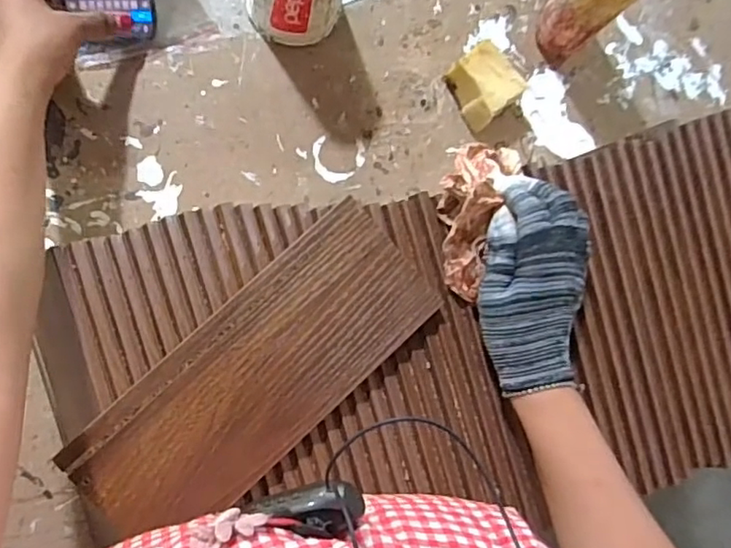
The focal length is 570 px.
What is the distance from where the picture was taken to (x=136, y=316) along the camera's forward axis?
423 millimetres

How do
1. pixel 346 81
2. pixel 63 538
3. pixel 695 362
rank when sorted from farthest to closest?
pixel 346 81 → pixel 695 362 → pixel 63 538

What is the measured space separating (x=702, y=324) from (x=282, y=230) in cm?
38.9

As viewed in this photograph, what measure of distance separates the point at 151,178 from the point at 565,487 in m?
0.445

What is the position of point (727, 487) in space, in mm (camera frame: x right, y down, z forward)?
(1116, 672, 1826)

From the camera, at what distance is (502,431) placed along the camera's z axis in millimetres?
485

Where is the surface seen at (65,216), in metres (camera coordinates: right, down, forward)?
(-0.279, -0.052, 0.517)

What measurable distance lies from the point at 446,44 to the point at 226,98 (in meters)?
0.234

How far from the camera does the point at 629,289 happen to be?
53.2 cm

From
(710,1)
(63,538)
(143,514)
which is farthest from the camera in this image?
(710,1)

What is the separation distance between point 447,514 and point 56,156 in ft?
1.531

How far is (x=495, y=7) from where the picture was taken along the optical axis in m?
0.650

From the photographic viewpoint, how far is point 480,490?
472 mm

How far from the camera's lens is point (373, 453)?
454 mm

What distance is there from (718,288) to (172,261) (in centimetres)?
48.5

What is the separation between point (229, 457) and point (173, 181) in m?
0.276

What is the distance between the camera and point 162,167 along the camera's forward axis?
54.6cm

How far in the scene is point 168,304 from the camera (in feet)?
1.410

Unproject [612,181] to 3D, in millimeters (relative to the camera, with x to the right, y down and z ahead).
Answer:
(213, -78, 537)

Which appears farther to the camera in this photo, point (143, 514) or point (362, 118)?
point (362, 118)

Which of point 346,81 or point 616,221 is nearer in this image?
point 616,221

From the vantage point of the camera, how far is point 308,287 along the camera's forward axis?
442mm

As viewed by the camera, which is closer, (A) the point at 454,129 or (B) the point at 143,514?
(B) the point at 143,514
